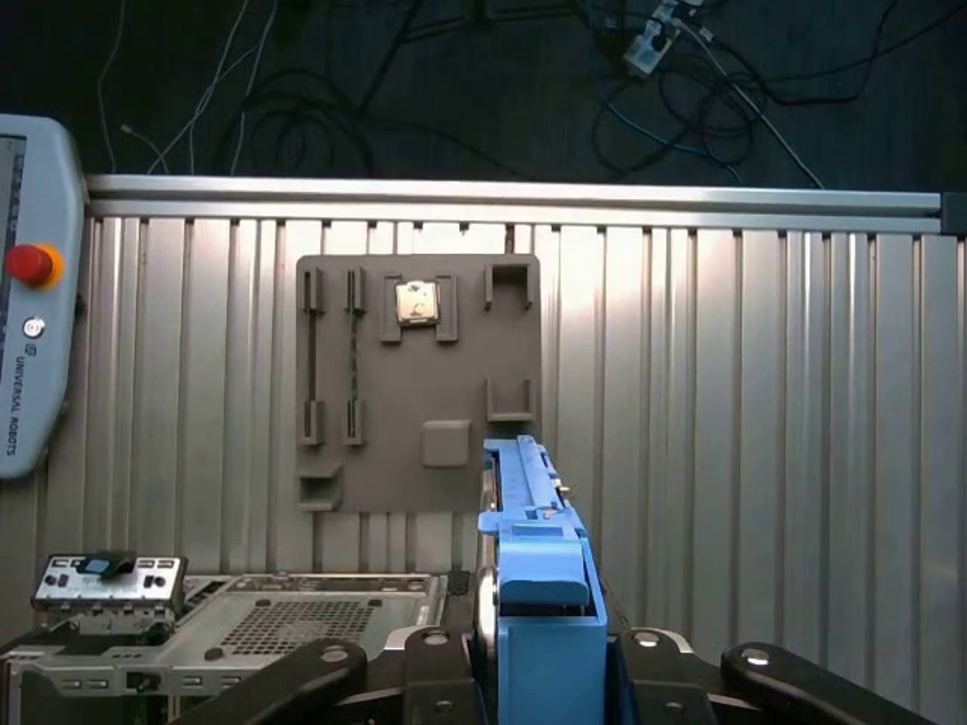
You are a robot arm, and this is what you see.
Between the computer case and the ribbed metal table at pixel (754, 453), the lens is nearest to the computer case.
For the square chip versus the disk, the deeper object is the square chip.
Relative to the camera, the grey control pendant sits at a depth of 18.8in.
